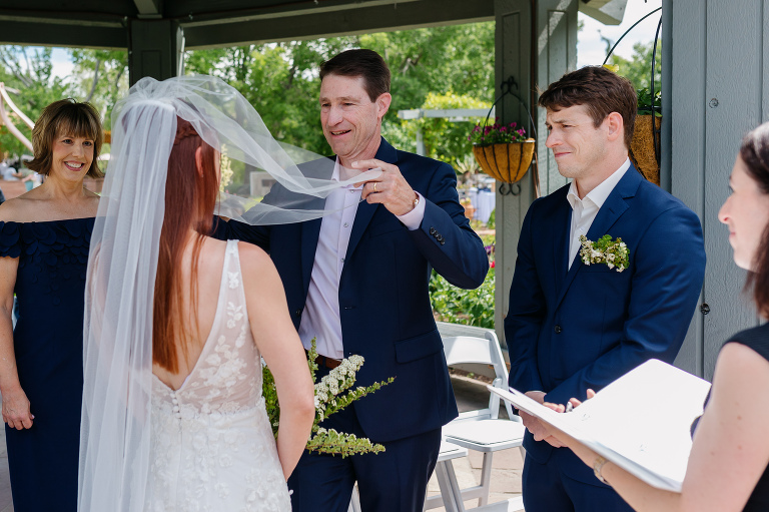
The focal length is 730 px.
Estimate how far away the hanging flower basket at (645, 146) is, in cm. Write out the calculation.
Endpoints: (650, 115), (648, 181)
Actual size ~ 22.5 cm
Size in the image = sqrt((650 - 648)**2 + (181 - 115)**2) = 66 px
Distance from the camera = focal length * actual size / size in the image = 730 * 22.5 / 66 = 248.9 cm
